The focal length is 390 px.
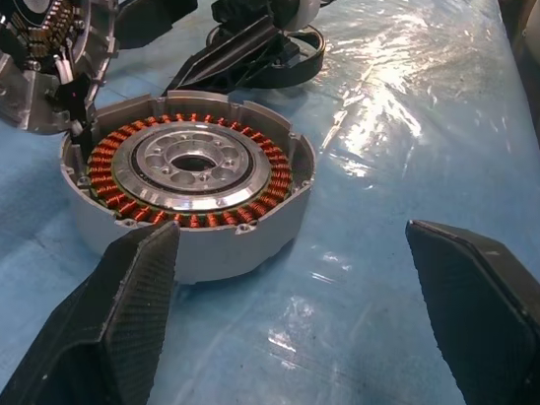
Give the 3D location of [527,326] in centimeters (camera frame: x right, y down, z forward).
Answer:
(4.1, 2.0, 6.2)

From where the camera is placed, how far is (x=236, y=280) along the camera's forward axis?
144 millimetres

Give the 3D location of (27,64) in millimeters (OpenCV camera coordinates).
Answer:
(-73, -42, 113)

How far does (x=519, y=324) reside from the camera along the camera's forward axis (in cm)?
6.3

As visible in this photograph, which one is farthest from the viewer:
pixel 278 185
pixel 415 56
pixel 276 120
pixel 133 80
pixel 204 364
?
pixel 415 56

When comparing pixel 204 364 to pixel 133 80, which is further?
pixel 133 80

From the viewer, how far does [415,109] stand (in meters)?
0.273

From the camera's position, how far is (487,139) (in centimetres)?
25.6

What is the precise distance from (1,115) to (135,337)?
2.98 inches

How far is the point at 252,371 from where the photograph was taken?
0.119m

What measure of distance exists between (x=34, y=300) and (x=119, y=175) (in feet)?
0.167

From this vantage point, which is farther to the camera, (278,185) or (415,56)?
(415,56)

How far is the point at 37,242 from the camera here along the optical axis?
0.469 feet

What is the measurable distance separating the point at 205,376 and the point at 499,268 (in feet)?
0.282

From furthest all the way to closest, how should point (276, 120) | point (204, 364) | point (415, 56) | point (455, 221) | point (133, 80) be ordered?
point (415, 56), point (133, 80), point (455, 221), point (276, 120), point (204, 364)

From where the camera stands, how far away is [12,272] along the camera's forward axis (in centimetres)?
13.2

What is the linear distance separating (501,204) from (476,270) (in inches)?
6.11

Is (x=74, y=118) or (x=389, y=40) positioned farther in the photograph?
(x=389, y=40)

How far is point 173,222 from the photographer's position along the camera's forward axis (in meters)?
0.103

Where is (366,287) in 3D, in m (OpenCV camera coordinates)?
(0.037, 0.033, 0.150)

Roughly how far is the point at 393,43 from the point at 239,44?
0.762 feet

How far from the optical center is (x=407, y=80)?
1.025 ft
